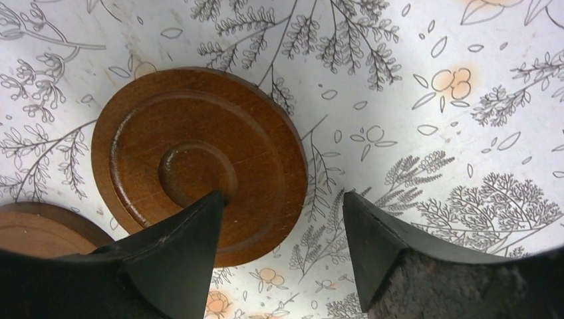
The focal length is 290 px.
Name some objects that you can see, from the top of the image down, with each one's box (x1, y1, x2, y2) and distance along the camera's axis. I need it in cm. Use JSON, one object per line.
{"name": "round wooden coaster", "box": [92, 68, 307, 267], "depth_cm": 14.0}
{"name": "round wooden coaster", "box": [0, 203, 113, 258], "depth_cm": 16.8}

